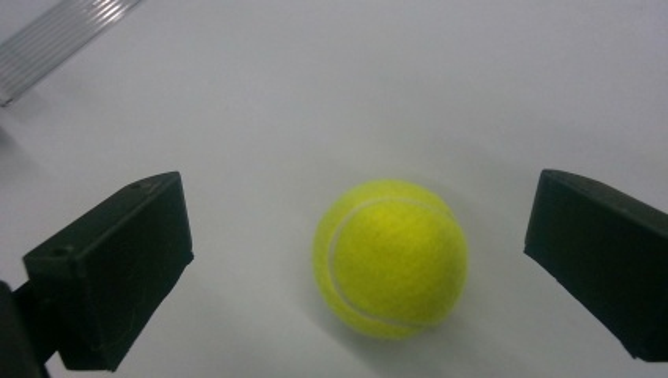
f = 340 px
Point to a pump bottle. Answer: Can't see any pump bottle.
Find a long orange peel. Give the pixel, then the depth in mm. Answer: Not in the image.
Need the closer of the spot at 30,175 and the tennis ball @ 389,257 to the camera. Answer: tennis ball @ 389,257
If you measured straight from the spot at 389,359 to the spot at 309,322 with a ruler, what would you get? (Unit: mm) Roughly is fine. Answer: 43
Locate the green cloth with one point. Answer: Green cloth not visible.
